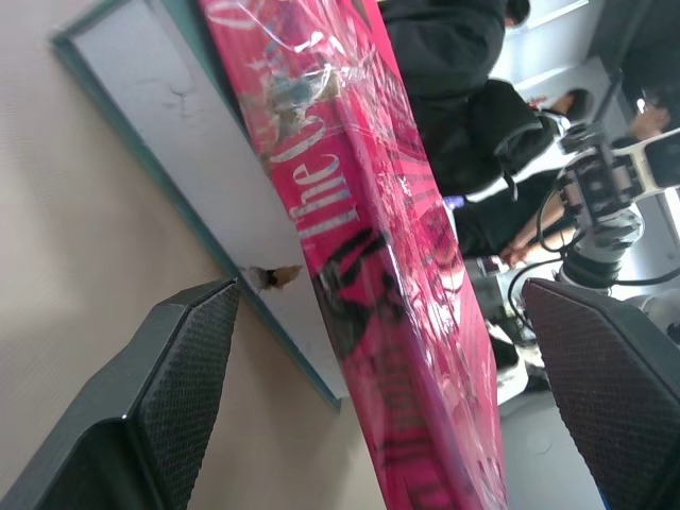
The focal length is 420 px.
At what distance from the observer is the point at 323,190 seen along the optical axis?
0.291ft

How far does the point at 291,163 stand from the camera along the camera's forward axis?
90mm

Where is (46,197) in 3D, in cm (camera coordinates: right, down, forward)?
(-5.8, -1.2, 8.2)

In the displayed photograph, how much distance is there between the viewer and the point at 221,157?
109mm

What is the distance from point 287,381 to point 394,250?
7.4 cm

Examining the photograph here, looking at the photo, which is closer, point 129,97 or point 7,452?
point 7,452

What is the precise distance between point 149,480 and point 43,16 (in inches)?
3.82

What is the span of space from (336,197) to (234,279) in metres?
0.03

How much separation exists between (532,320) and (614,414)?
32 mm

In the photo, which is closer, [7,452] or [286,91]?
[7,452]

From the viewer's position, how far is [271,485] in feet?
0.37

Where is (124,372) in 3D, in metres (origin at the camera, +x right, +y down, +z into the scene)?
(-0.033, 0.018, 0.063)

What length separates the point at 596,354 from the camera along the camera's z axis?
0.241 ft

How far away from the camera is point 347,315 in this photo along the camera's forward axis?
0.09 meters

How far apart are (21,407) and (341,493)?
120mm

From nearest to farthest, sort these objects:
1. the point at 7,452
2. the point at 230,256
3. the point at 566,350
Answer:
the point at 7,452
the point at 566,350
the point at 230,256

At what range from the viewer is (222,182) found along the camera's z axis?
0.11 metres

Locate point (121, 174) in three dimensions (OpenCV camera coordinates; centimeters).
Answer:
(-5.1, -1.9, 9.7)

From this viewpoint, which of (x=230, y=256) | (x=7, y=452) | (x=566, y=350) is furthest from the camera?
(x=230, y=256)

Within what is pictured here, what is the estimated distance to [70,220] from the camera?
0.277 ft

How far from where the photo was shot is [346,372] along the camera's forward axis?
0.09 meters

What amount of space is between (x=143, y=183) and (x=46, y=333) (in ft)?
0.14

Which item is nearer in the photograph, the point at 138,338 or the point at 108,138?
the point at 138,338
